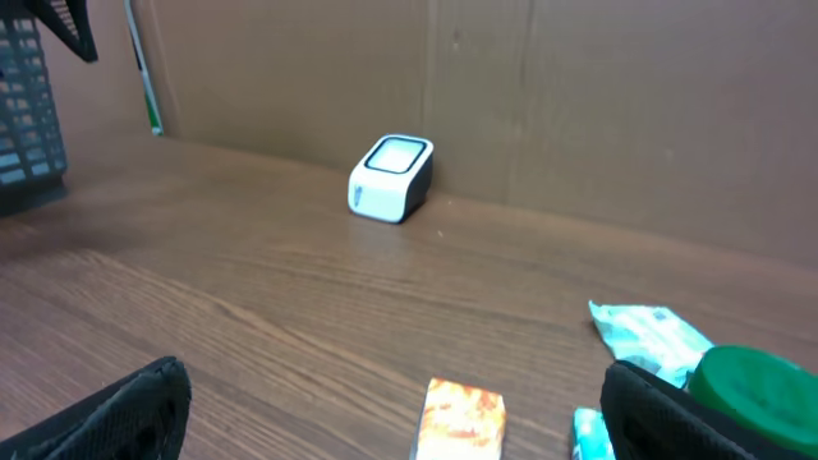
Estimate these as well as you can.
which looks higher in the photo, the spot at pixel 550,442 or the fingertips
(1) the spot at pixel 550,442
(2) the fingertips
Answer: 2
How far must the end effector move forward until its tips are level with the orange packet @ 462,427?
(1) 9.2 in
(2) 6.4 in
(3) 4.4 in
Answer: 3
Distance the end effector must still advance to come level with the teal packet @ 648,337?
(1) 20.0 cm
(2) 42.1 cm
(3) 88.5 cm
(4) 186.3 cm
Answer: 1
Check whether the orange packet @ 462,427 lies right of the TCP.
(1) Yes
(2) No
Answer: 1
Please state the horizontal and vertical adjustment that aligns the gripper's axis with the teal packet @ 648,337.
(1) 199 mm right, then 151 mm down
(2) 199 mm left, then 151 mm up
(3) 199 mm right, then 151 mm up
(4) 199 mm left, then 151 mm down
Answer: 1
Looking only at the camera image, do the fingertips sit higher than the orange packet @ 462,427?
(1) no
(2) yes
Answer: 2
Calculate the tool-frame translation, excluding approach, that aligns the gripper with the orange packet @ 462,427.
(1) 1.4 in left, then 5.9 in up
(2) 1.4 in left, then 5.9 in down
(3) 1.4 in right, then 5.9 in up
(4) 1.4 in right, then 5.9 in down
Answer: 4
